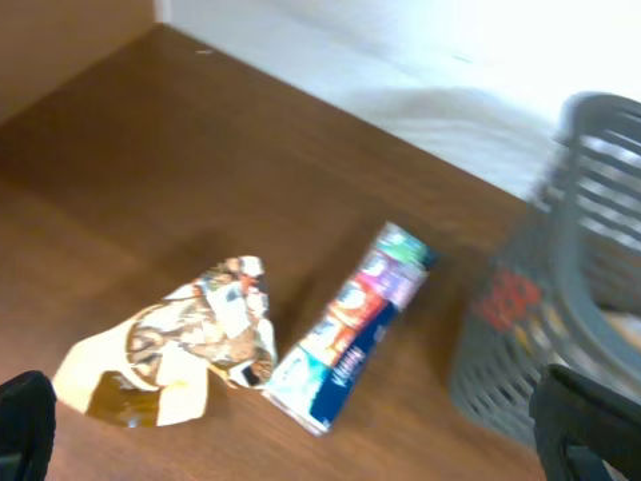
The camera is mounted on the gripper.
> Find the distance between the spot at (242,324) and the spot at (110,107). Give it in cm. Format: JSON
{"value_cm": 42.5}
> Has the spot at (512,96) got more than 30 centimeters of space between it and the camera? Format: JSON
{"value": true}
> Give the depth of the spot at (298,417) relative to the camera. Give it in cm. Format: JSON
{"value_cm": 43.4}
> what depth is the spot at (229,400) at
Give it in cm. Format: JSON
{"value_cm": 45.8}
